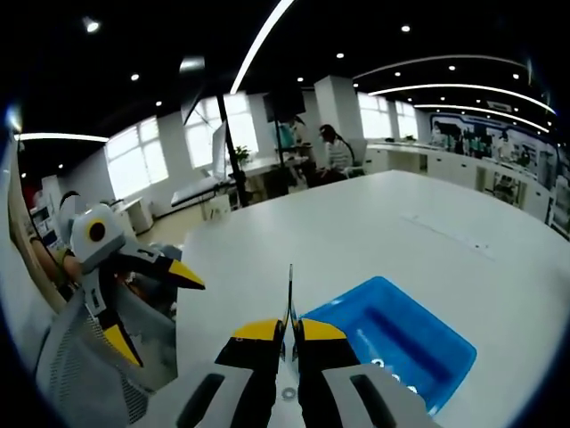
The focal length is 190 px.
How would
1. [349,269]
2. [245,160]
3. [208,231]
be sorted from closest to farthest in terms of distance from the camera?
1. [349,269]
2. [208,231]
3. [245,160]

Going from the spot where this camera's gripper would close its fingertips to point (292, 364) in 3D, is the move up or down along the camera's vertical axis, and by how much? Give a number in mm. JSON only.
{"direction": "down", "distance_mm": 94}

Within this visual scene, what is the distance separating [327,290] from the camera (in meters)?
0.280

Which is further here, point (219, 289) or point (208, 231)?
point (208, 231)

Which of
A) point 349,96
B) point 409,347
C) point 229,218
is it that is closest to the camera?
point 409,347

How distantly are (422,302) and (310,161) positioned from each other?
8.083ft

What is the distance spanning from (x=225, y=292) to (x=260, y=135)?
448.5cm

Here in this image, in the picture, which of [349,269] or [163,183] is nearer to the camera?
[349,269]

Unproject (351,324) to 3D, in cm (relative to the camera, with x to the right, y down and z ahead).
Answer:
(8.2, 12.3, 21.1)

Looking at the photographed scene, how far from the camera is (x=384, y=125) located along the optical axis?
469.2 centimetres

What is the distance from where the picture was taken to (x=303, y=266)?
34.6cm

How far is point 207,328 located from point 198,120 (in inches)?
177.81

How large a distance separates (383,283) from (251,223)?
0.449 metres

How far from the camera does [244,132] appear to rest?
392.2 centimetres

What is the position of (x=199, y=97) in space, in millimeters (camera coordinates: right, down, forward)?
(-340, -505, 535)

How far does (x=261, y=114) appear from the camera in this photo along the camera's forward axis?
392.0 cm

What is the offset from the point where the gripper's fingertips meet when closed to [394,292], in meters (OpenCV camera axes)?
(0.121, 0.013, 0.059)

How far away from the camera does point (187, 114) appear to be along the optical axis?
0.729 metres

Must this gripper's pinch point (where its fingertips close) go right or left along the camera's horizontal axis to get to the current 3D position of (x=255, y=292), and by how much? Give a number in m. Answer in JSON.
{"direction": "left", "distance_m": 0.059}

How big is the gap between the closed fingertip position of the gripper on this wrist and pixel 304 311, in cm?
13.8

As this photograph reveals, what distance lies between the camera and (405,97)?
162.88 inches

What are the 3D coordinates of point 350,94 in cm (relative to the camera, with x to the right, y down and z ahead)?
(141.7, -301.4, 327.3)

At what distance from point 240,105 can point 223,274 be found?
455.2cm

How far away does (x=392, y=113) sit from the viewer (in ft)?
15.279

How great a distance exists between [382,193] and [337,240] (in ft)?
1.208

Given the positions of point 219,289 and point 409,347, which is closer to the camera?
point 409,347

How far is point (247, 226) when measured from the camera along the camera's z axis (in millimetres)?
562
